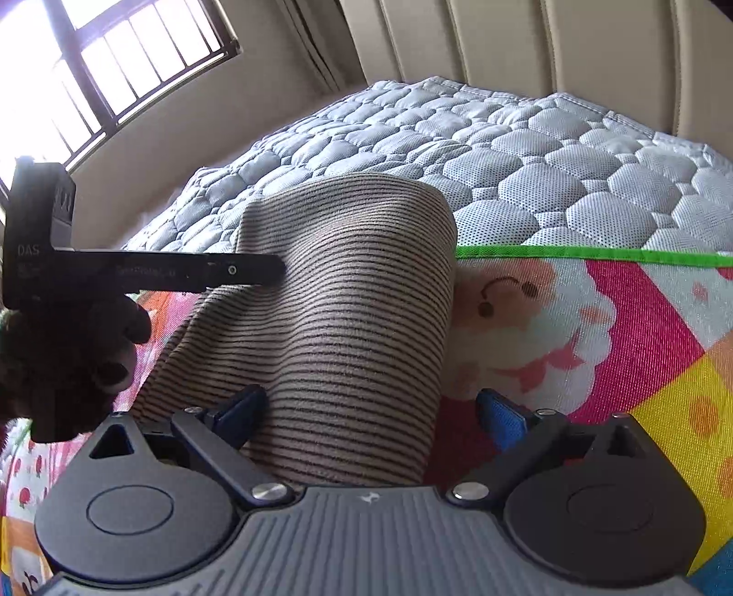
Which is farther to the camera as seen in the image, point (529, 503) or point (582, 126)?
point (582, 126)

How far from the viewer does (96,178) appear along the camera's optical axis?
105.3cm

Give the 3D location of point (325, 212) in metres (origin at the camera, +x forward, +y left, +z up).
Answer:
(0.181, 0.025, 0.054)

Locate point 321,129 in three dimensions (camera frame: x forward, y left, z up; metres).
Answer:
(0.522, 0.084, 0.310)

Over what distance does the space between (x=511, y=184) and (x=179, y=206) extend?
1.791ft

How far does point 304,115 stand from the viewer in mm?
1180

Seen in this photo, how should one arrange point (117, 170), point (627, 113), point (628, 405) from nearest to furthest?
point (628, 405)
point (627, 113)
point (117, 170)

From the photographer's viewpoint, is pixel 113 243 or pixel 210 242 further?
pixel 113 243

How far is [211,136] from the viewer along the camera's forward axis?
125.7 cm

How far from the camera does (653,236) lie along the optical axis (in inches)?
7.43

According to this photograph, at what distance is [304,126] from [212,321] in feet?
1.822

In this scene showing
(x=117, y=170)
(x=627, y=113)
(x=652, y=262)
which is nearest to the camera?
(x=652, y=262)

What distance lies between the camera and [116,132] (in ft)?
3.376

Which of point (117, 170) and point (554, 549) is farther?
point (117, 170)

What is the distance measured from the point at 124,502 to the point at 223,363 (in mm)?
104

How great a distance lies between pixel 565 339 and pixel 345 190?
0.147 m

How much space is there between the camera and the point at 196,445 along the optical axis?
69 mm

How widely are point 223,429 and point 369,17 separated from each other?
2.684 ft

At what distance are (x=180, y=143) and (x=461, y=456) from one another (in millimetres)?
1584

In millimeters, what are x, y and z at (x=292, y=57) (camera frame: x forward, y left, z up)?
(1217, 355, 1151)

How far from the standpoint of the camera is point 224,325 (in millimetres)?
163

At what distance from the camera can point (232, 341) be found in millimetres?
154

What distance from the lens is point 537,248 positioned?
20.9 cm
